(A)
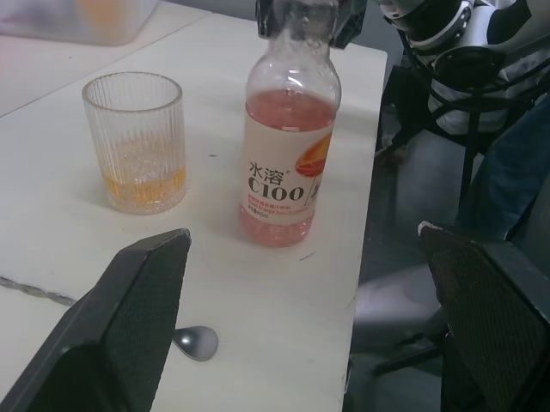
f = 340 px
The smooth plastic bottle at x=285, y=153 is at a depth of 21cm.
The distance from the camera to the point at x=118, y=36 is 51cm.
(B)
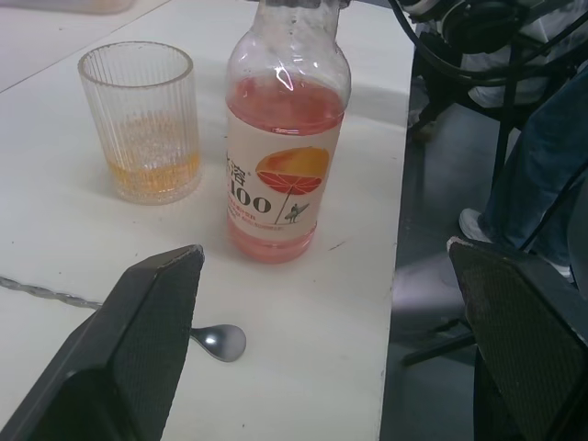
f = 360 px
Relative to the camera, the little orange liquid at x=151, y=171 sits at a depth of 24cm.
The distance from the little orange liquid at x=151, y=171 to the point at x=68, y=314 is 10cm.
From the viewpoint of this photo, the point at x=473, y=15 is 29cm away.
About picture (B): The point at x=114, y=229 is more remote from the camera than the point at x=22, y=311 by 5cm.
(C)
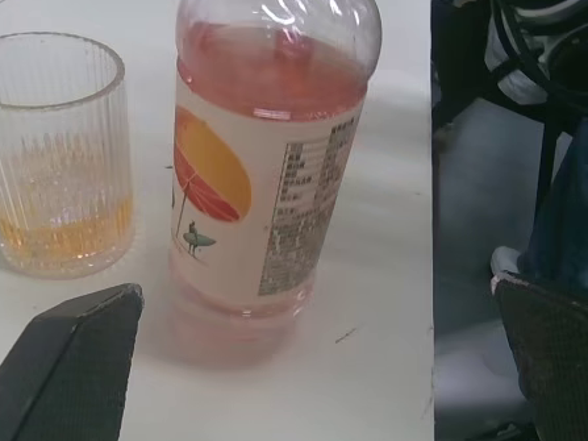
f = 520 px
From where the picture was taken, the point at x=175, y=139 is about 18cm away.
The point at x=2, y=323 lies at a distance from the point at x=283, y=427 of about 13cm.
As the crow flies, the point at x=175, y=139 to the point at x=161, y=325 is 10cm.
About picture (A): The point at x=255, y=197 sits 24cm from the camera.
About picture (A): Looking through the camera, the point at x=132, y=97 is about 26cm away.
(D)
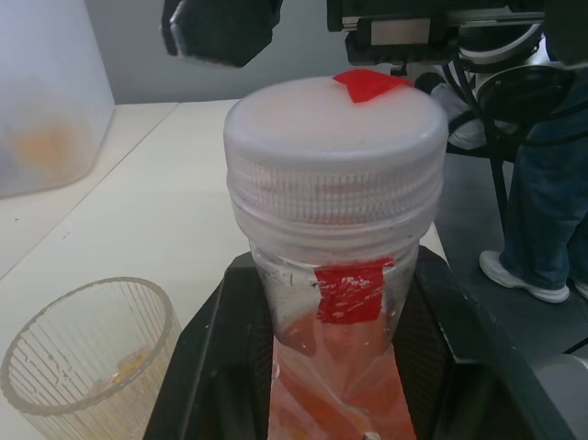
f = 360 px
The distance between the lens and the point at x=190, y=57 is 7cm.
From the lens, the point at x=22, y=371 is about 15cm away.
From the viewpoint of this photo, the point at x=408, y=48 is 11cm away.
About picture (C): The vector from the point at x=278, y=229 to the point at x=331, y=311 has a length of 9cm.
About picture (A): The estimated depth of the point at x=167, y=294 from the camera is 8cm.
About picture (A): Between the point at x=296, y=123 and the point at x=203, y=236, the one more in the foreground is the point at x=296, y=123.
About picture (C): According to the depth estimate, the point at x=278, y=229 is 18cm from the camera.
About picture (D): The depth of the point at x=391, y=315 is 7cm.
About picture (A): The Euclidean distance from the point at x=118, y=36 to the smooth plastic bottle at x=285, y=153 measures 45cm.
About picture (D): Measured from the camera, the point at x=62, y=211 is 40cm away.
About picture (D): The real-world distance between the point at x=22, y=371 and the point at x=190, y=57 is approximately 15cm.
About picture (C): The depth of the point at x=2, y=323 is 22cm.
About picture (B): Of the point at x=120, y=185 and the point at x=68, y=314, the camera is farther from the point at x=120, y=185.
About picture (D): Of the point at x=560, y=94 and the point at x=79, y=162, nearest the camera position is the point at x=560, y=94.
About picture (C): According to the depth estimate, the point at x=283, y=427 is 21cm from the camera.
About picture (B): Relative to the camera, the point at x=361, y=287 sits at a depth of 24cm.
